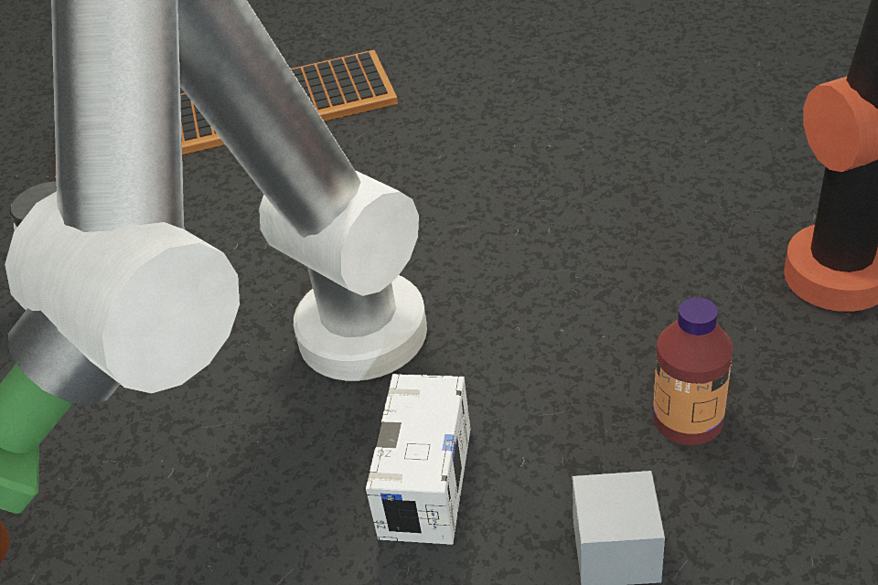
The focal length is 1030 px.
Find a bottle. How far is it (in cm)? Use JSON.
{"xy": [692, 375], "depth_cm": 82.5}
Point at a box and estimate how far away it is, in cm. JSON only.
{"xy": [420, 459], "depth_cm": 81.3}
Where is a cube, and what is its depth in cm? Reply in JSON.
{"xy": [617, 528], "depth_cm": 75.8}
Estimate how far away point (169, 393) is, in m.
0.991
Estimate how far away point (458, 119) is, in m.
1.292
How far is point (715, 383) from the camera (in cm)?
83.5
